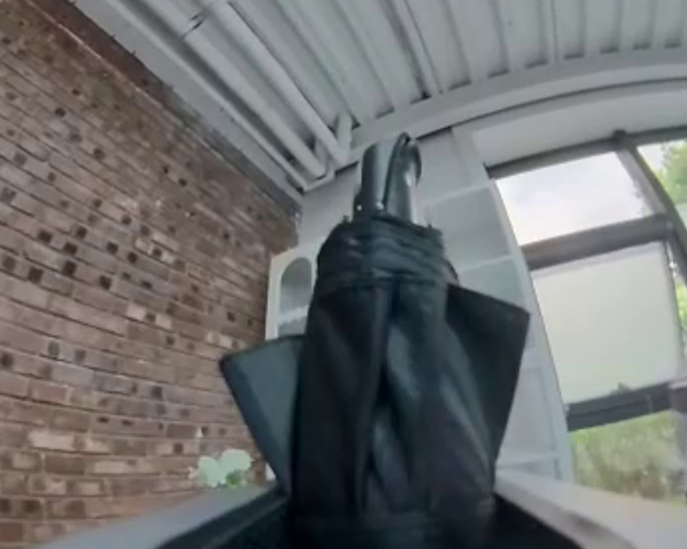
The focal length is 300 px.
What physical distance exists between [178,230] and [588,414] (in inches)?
69.54

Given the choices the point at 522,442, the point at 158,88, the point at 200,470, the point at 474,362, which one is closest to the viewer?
the point at 474,362

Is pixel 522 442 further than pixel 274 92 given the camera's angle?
No

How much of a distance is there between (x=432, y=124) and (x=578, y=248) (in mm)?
1000

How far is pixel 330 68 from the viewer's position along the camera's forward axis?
1495 mm

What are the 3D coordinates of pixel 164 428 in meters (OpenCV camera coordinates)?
(-0.569, 0.454, 0.795)

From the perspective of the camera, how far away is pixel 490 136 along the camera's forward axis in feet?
4.906

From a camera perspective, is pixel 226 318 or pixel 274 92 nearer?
pixel 226 318

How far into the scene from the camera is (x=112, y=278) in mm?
818

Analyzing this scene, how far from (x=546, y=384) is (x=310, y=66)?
178.5cm

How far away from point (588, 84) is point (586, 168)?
0.468 meters

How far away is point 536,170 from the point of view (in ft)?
5.071

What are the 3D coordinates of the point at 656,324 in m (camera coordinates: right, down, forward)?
(1.413, 0.167, 0.941)

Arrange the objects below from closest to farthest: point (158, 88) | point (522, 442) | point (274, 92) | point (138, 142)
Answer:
point (522, 442) < point (138, 142) < point (158, 88) < point (274, 92)

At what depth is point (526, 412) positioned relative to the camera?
2.744 ft

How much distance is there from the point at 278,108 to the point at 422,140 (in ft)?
2.646

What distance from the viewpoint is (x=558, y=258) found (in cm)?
124.8

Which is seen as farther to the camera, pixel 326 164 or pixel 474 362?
pixel 326 164

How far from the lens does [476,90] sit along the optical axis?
1.464 m

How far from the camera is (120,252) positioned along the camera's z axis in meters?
0.862

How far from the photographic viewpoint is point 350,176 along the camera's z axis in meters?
1.815

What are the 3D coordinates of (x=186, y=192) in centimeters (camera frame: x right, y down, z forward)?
(-62.9, -34.1, 116.7)

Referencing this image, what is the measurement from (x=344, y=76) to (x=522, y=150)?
3.515 ft
